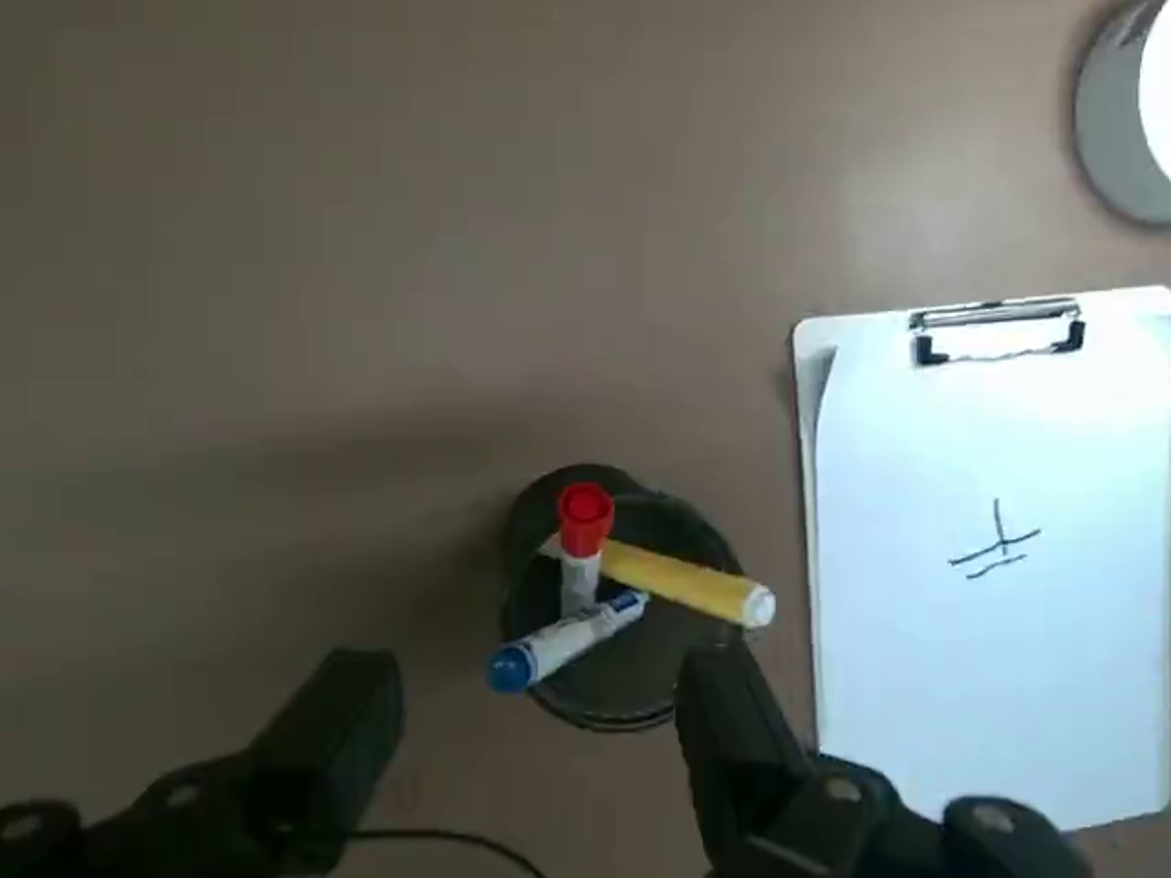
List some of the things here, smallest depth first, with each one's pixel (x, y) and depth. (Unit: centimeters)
- red marker: [586, 513]; 21.9 cm
- blue marker: [516, 666]; 22.4 cm
- yellow marker: [736, 599]; 24.2 cm
- white paper sheet: [992, 613]; 38.6 cm
- white clipboard: [1104, 789]; 41.3 cm

